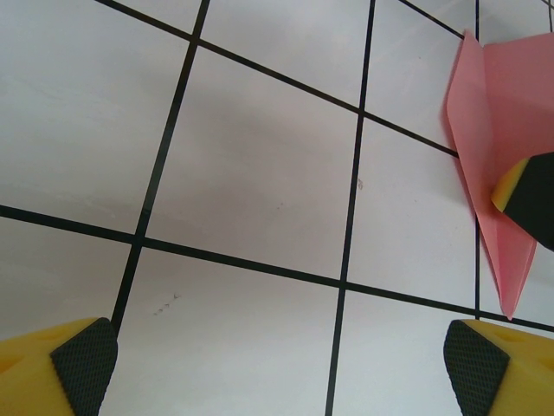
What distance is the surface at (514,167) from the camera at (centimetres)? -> The surface at (514,167) sits 20.5 centimetres from the camera.
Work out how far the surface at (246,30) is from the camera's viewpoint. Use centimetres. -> The range from the camera to the surface at (246,30) is 17.9 centimetres.
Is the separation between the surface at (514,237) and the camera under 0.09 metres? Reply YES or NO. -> NO
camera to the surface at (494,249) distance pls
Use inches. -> The camera is separated from the surface at (494,249) by 8.8 inches.
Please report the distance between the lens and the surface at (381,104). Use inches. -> In camera coordinates, the surface at (381,104) has a depth of 8.2 inches.
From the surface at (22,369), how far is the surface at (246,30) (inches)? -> Taking depth into account, the surface at (22,369) and the surface at (246,30) are 6.8 inches apart.
